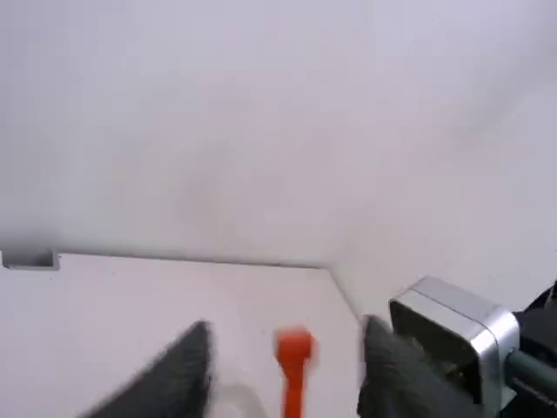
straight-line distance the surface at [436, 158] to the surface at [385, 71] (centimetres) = 38.8
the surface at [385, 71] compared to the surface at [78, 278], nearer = surface at [78, 278]
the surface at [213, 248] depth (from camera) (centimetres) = 70.8
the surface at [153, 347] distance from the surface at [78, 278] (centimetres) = 15.2
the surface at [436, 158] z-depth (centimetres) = 88.3
